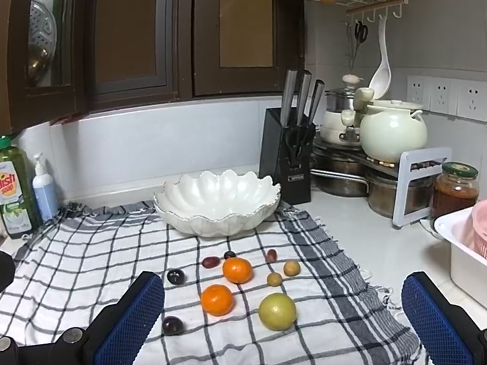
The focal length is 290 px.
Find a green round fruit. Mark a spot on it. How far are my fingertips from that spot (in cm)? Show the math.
Where the fingertips would meet: pixel (285, 266), depth ≈ 12.9 cm
Green round fruit: pixel (277, 311), depth ≈ 33.2 cm
Forward = object depth - fingertip depth = 33.2 - 12.9 = 20.3 cm
Right of the fingertips ≈ -0.8 cm
Down from the fingertips ≈ 11.5 cm
Distance = √(forward² + right² + down²) = √(20.3² + (-0.8)² + 11.5²) = 23.3 cm
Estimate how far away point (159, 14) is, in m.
0.720
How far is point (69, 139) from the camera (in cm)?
60.4
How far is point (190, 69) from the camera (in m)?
0.753
